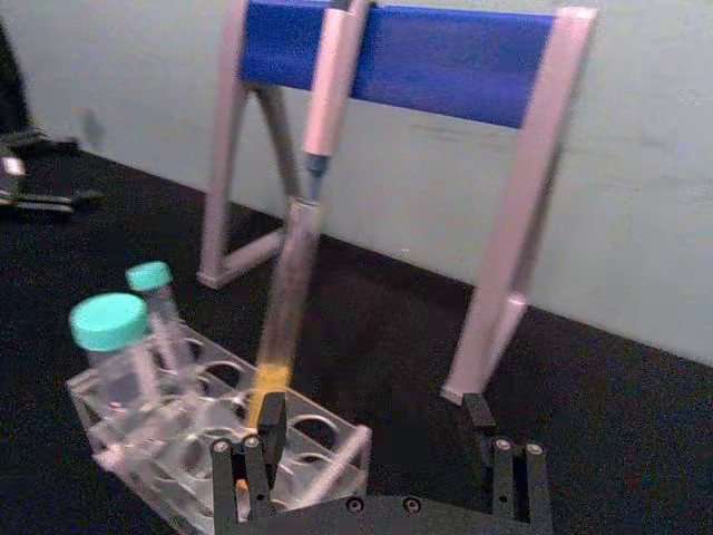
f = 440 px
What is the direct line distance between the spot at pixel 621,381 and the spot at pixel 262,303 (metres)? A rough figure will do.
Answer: 0.34 m.
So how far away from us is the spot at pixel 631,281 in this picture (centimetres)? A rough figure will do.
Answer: 41 cm.
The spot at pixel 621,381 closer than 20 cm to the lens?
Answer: Nope.
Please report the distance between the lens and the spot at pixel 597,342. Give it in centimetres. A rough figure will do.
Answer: 42 cm.
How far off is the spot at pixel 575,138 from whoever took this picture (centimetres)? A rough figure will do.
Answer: 38 cm.
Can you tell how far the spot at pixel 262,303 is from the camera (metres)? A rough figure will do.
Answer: 0.45 m.
